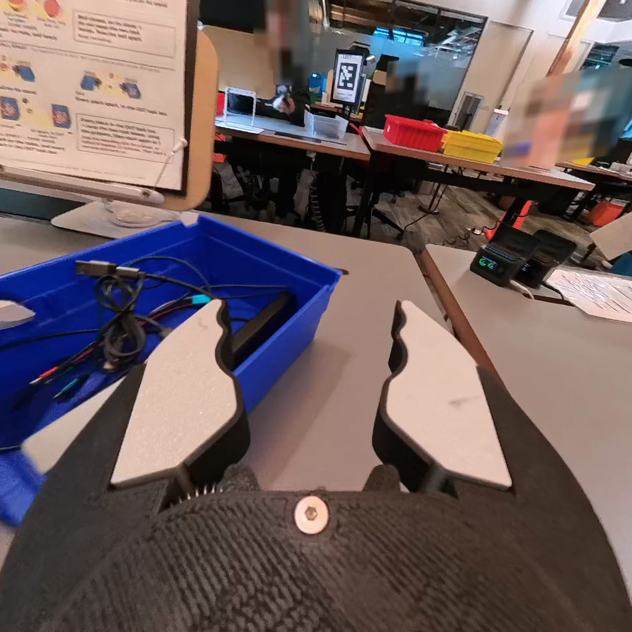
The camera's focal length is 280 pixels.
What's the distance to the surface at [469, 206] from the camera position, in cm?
Somewhere near 388.2cm.
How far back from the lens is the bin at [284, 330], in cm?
It's roughly 23.8cm from the lens.
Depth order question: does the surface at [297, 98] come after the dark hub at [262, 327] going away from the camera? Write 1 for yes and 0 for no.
1
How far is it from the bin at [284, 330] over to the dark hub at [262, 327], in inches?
Roughly 2.7in.
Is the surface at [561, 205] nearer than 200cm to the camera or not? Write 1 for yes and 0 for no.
0
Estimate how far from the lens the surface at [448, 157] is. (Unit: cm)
I'd estimate 147.5cm.
